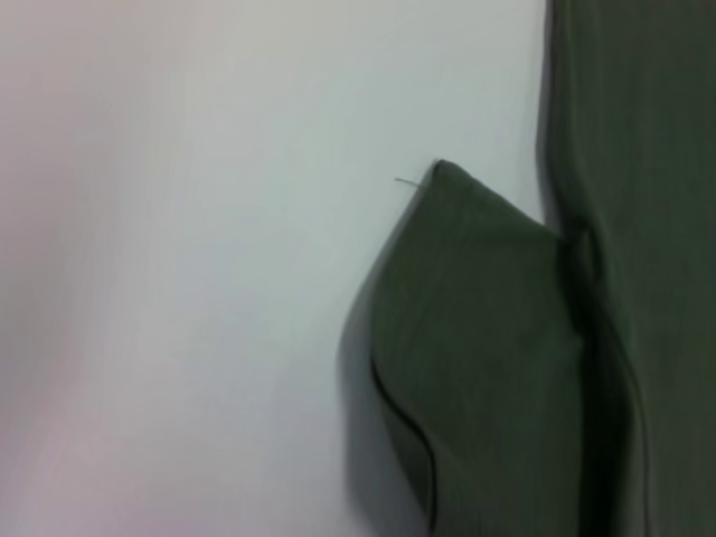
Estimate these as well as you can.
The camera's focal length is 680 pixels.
Operator: Is the spot at pixel 499,140 farther from the camera than the spot at pixel 37,104, or is it the other way around? Tell me briefly.
Robot: Looks like the spot at pixel 499,140.
Operator: Is the spot at pixel 276,463 farther from the camera than the spot at pixel 462,121, or is it the other way around? Tell me briefly.
Robot: Looks like the spot at pixel 462,121.
Operator: How far off is the spot at pixel 120,54 from whoever took this picture (centimetres)? Tell me briefly.
Robot: Roughly 20.8 cm from the viewpoint.
Operator: What distance is the spot at pixel 339,415 from the camera at (centimetres)? Tell me briefly.
Robot: Approximately 22.5 cm.
